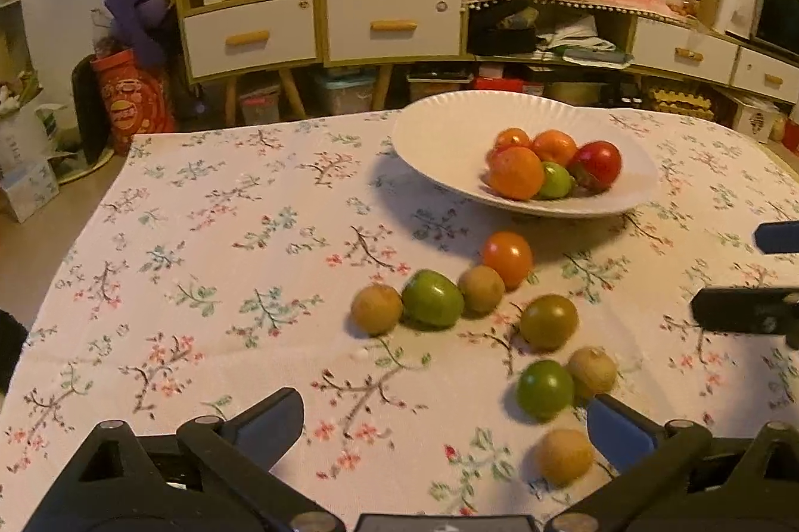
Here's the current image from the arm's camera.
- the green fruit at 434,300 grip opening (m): 0.03
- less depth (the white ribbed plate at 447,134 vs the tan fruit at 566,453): tan fruit
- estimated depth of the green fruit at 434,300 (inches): 9
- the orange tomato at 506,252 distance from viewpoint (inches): 10
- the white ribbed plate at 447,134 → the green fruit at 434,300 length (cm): 19
